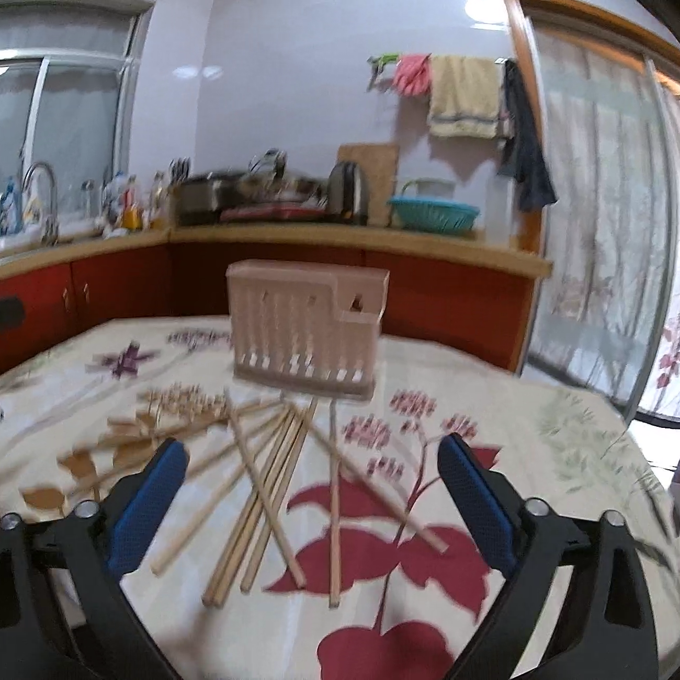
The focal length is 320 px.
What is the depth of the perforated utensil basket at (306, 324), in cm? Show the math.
Actual size ≈ 17.8 cm
Edge pixels: (231, 320), (379, 335)
Size in the image = √((379 − 231)² + (335 − 320)²) = 149 px
Distance from the camera = focal length × actual size / size in the image = 320 × 17.8 / 149 = 38.2 cm
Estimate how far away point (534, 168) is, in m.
0.708
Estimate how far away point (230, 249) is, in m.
0.872
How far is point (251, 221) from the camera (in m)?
0.936
